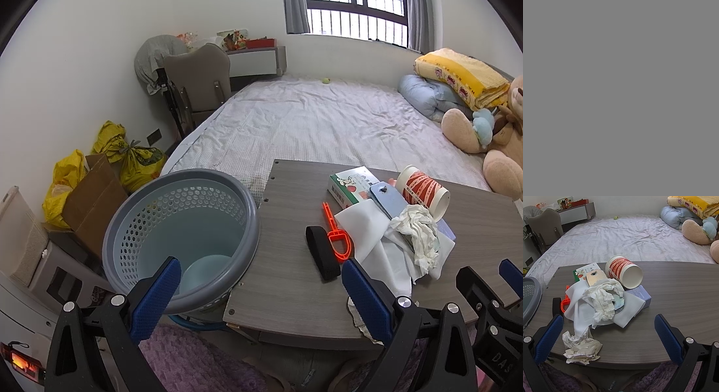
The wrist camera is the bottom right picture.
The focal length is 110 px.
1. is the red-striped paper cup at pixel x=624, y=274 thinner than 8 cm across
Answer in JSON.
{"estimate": true}
